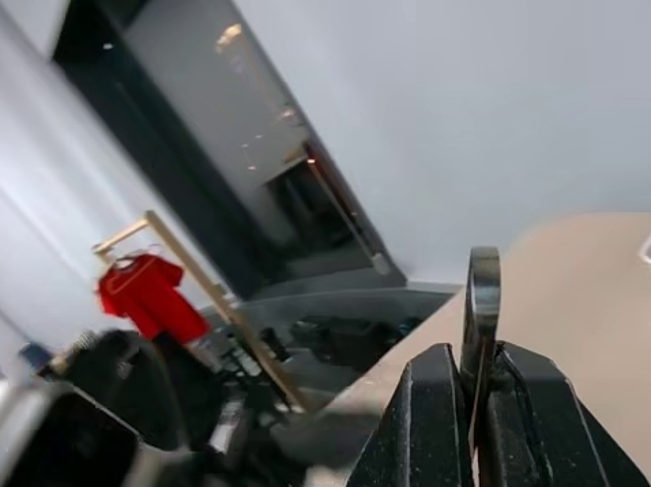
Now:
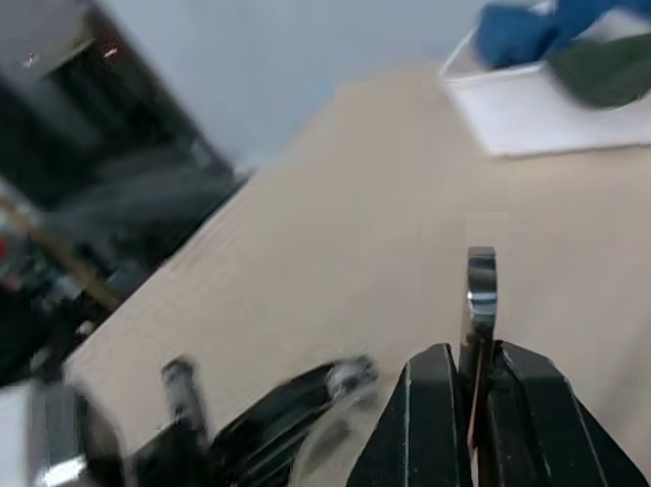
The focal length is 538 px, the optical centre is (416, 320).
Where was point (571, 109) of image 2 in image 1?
out of view
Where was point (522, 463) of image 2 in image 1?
on the gripper
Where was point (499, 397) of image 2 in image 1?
on the gripper
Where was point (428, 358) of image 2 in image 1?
on the gripper
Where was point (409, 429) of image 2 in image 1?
on the gripper
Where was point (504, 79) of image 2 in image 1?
out of view
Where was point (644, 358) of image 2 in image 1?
out of view
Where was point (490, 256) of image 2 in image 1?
moved
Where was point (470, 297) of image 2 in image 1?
moved
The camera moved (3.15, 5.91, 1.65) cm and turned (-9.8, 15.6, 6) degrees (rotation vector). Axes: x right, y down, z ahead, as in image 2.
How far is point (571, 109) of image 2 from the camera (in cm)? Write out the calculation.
Same point in image 1: out of view, so can't triangulate
Depth by eye ≈ 40.7 cm
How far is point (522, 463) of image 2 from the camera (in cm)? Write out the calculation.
Same point in image 1: it moves with the camera, so can't triangulate
Depth by eye ≈ 6.5 cm
